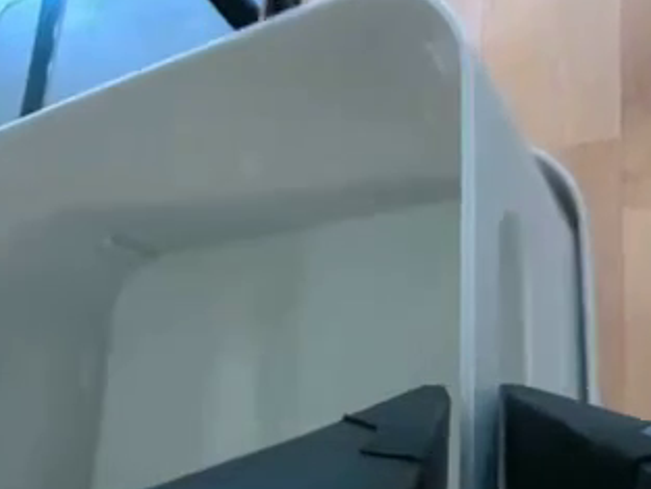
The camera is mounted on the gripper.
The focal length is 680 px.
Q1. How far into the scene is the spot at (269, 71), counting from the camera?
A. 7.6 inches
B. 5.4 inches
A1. A.

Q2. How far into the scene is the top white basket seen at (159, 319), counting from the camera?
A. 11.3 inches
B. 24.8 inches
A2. A.

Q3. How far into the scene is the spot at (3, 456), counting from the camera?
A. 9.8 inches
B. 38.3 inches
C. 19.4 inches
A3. A.

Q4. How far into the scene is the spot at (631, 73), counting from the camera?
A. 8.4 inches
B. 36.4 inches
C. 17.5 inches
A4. C.

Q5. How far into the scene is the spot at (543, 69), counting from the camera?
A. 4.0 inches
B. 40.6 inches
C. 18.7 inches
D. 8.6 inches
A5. C.

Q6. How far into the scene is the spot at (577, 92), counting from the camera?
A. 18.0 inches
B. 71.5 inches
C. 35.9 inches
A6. A.

